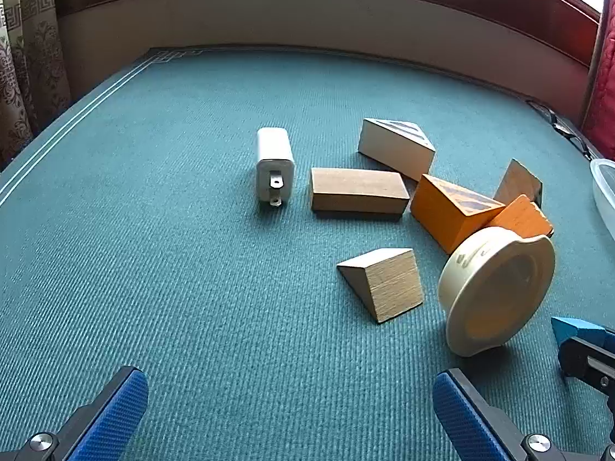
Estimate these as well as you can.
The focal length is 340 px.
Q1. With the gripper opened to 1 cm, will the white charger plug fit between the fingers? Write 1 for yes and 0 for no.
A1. 0

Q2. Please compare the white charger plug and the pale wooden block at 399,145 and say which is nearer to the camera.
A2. white charger plug

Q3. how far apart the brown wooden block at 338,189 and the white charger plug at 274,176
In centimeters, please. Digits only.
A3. 4

